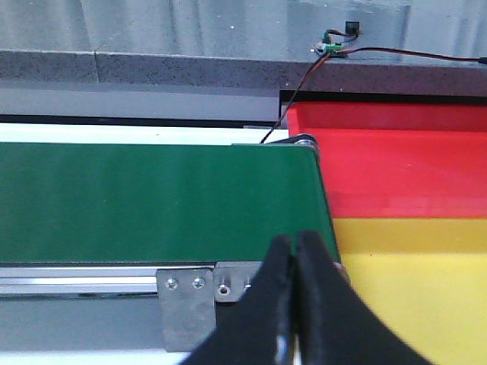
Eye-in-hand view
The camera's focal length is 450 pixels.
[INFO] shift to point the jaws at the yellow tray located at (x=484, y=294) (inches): right 5.7 / down 6.1
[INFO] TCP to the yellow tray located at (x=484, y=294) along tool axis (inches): 7.2
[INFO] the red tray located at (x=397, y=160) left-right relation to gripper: right
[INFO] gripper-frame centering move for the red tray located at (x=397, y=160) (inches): right 4.9 / down 5.2
